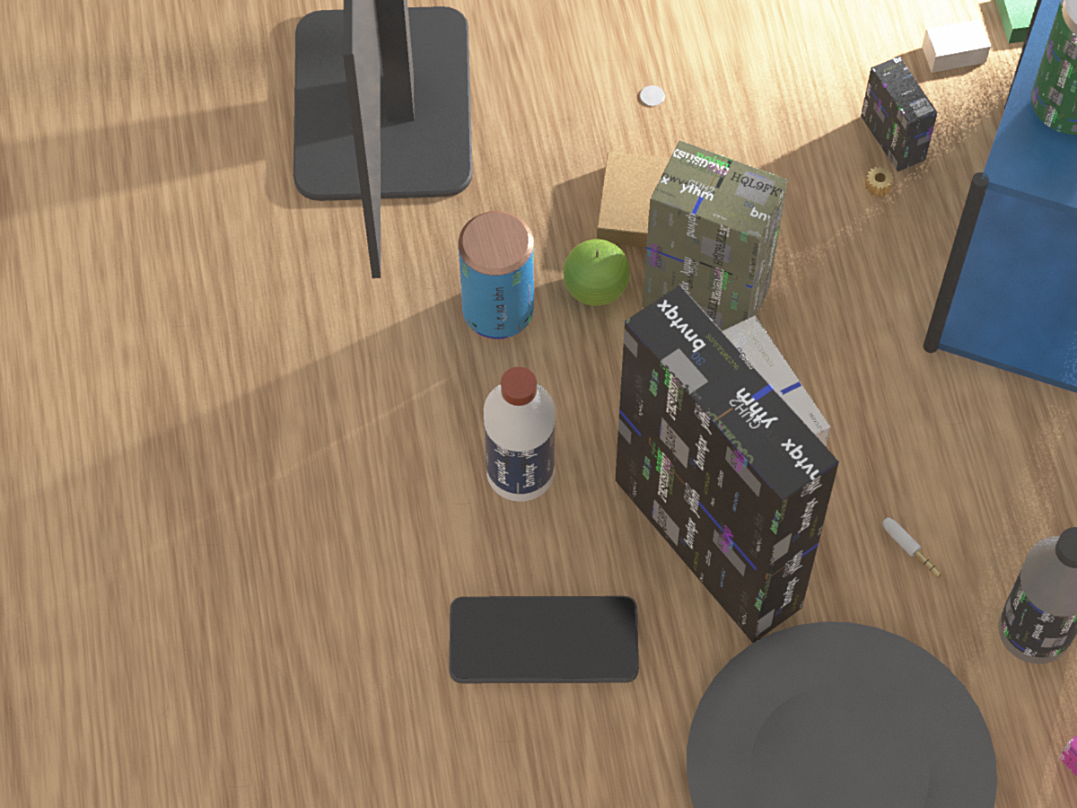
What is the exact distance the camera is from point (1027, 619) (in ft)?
6.250

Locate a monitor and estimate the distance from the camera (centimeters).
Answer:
(408,106), 219.5 centimeters

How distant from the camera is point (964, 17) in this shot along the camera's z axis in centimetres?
228.5

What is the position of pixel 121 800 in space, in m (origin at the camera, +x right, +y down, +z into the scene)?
(-0.345, 0.328, 1.912)

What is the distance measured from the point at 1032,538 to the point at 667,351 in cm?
43.9

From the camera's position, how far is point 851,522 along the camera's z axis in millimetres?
2029

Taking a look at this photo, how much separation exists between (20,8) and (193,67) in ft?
0.628

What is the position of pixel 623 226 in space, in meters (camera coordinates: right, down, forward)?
(0.079, -0.164, 2.142)

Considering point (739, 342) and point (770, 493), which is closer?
point (770, 493)

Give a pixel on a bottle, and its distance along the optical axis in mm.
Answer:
(520, 436), 1934 mm

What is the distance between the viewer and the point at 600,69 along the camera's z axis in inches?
88.84

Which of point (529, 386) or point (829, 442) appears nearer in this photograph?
point (529, 386)

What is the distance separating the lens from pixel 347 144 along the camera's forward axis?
220.4cm

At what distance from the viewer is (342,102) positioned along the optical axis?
2.227 metres

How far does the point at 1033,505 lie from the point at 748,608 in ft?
0.958

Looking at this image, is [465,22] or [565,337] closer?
[565,337]

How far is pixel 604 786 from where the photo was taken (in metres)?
1.917

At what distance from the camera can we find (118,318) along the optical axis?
2.127 metres

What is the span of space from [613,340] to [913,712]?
438 mm
